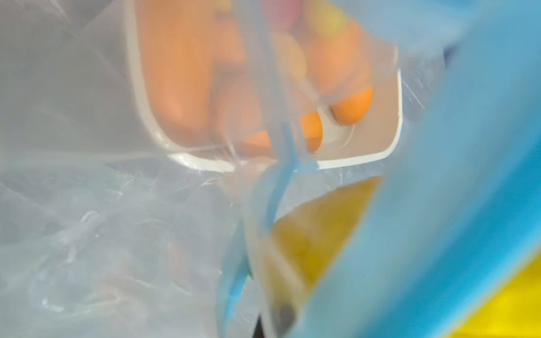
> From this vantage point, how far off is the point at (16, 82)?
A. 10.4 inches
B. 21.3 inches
A
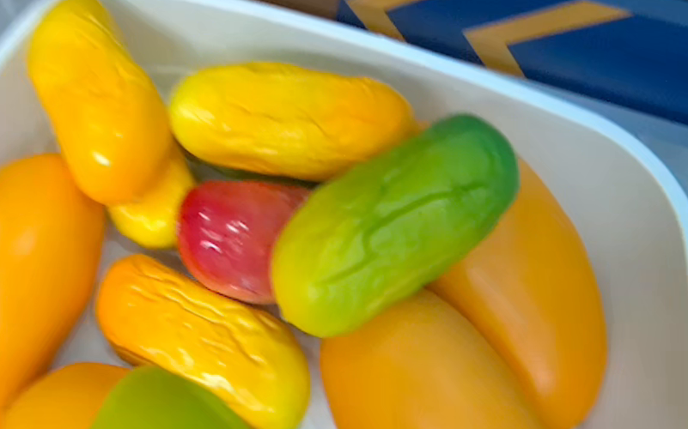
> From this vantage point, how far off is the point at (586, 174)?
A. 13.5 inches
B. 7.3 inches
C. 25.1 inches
A
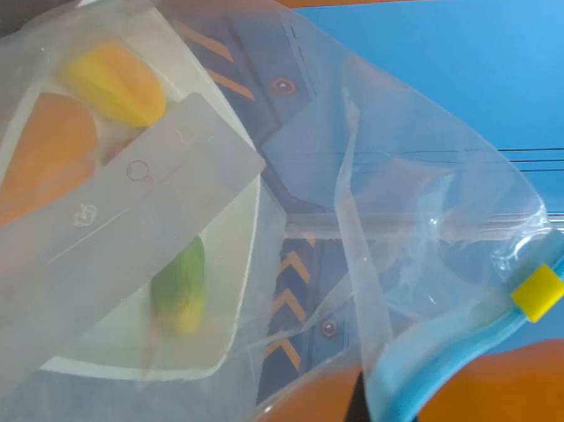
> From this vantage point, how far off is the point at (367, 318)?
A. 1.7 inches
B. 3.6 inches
B
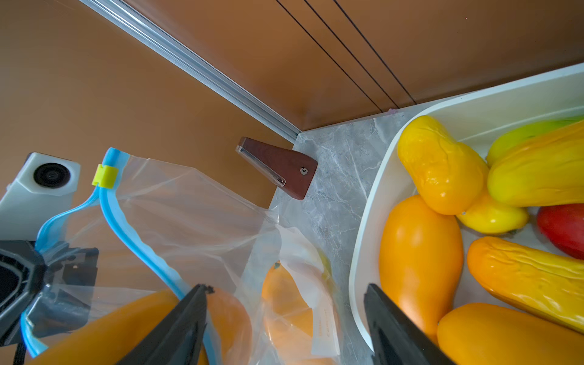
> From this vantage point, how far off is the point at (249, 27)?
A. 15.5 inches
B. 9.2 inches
A
